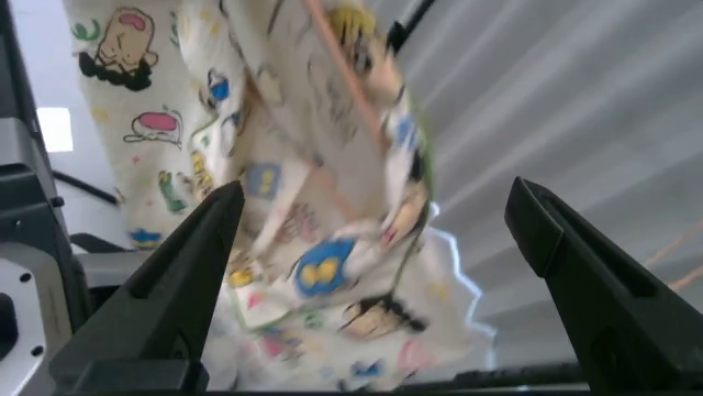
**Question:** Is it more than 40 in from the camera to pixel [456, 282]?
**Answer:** yes

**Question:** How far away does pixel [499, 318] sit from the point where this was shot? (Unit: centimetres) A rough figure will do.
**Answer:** Estimated at 133 cm.

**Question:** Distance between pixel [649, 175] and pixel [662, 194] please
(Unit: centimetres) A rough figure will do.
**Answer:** approx 5 cm

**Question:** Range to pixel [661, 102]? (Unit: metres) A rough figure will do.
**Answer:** Maybe 0.85 m.

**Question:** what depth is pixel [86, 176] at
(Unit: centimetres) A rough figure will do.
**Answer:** That's 103 cm.

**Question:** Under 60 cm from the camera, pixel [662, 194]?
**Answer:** no

